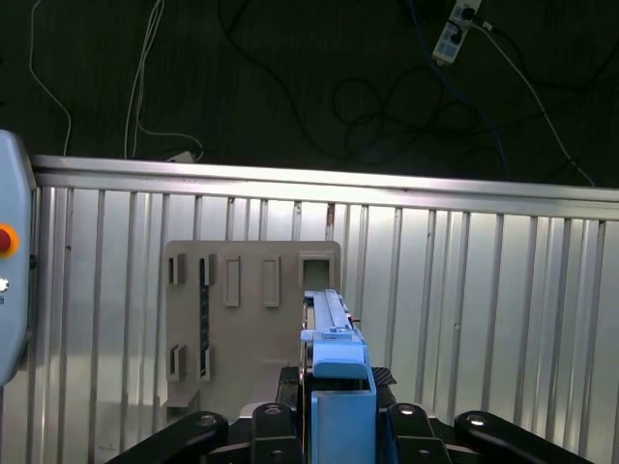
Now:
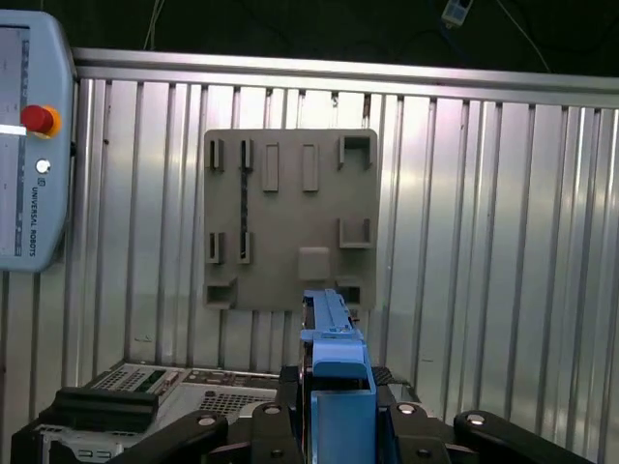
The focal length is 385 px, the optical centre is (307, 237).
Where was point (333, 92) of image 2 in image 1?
[296, 201]
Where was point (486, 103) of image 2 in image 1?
[453, 213]
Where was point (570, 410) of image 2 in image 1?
out of view
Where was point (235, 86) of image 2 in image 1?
[197, 195]
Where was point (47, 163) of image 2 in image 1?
[6, 281]
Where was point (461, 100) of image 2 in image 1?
[428, 209]
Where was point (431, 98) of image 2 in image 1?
[397, 207]
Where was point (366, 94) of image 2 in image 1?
[329, 203]
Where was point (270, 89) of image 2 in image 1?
[232, 198]
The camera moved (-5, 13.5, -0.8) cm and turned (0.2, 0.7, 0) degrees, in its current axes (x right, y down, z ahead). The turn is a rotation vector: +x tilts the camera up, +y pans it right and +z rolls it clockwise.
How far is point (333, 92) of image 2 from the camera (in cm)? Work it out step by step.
In image 1: (296, 201)
Lens distortion: small
Corrected for the turn = (296, 201) rotated by (-0.2, -0.7, 0) degrees = (291, 202)
Shift in y = 202 - 92 = 110 px
Pixels from centre = 202 - 237 = -35 px
Depth = (focal length × move down - pixels from centre × move ahead) / shift = (385 × 13.5 - (-35) × (-0.8)) / 110 = (5197.5 - 28) / 110 = 5169.5 / 110 = 47.0 cm
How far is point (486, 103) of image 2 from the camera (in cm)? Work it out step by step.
In image 1: (453, 213)
Lens distortion: small
Corrected for the turn = (453, 213) rotated by (-0.2, -0.7, 0) degrees = (448, 214)
Shift in y = 214 - 103 = 111 px
Pixels from centre = 214 - 237 = -23 px
Depth = (focal length × move down - pixels from centre × move ahead) / shift = (385 × 13.5 - (-23) × (-0.8)) / 111 = (5197.5 - 18.4) / 111 = 5179.1 / 111 = 46.7 cm
